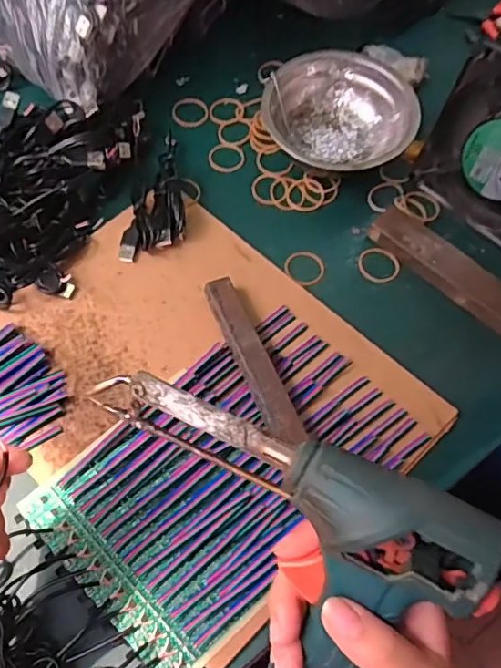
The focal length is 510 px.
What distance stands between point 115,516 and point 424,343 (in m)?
0.28

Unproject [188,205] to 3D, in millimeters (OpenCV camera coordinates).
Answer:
(-59, -104, 477)

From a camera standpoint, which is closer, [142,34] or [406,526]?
[406,526]

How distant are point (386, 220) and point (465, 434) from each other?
189 mm

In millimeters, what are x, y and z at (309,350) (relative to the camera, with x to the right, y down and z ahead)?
(42, 18, 421)

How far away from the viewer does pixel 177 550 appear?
0.33 m

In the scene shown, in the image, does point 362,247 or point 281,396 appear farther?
point 362,247

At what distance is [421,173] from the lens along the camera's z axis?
0.52 metres

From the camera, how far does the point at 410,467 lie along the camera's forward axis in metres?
0.38

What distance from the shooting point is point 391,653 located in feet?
0.69

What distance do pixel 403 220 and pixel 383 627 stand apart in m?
0.35

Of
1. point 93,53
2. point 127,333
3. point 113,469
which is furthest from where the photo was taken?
point 93,53

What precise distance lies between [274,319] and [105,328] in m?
0.14

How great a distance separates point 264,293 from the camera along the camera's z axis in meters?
0.44

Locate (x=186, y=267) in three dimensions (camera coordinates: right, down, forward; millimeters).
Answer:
(-57, -50, 447)

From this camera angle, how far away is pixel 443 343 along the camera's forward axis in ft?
1.45

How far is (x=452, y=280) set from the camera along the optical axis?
0.46 m

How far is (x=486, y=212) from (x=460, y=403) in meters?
0.17

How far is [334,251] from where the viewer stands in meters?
0.48

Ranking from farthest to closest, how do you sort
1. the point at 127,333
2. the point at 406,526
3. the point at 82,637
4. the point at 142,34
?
the point at 142,34 > the point at 127,333 > the point at 82,637 > the point at 406,526

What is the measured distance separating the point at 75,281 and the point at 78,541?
21.6 centimetres

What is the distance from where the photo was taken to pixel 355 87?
546 millimetres

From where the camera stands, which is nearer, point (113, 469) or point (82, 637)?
point (82, 637)
